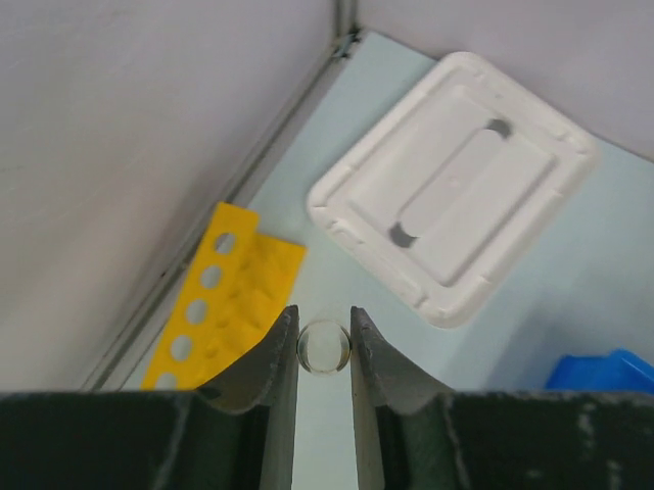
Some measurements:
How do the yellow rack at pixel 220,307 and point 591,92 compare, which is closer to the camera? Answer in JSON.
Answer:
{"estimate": "yellow rack at pixel 220,307"}
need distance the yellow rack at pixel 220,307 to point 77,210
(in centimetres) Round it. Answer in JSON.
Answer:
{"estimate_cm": 14}
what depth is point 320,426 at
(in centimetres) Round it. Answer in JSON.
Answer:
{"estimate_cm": 39}
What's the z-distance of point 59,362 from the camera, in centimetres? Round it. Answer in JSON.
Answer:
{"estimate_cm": 40}
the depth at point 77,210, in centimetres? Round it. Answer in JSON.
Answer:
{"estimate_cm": 32}
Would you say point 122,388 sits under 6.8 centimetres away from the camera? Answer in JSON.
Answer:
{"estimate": true}
